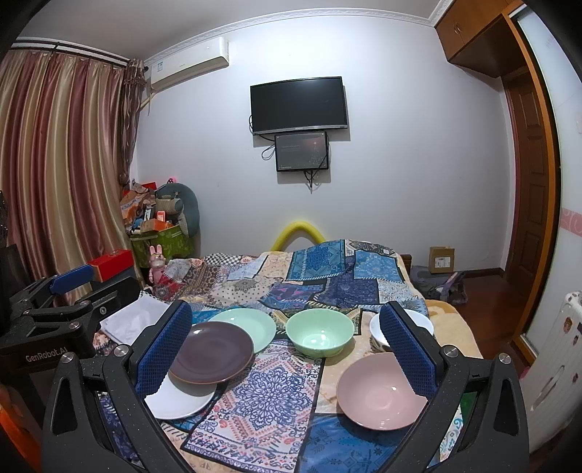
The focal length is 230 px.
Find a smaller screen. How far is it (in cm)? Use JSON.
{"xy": [301, 151], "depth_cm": 157.7}
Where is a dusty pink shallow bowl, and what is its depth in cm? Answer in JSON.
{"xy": [378, 395], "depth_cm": 29.5}
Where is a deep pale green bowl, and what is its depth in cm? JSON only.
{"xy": [319, 335], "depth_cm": 48.8}
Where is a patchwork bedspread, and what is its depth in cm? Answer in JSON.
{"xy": [276, 386], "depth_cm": 34.8}
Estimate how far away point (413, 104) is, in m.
1.342
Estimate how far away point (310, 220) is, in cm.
179.0
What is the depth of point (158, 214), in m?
1.712
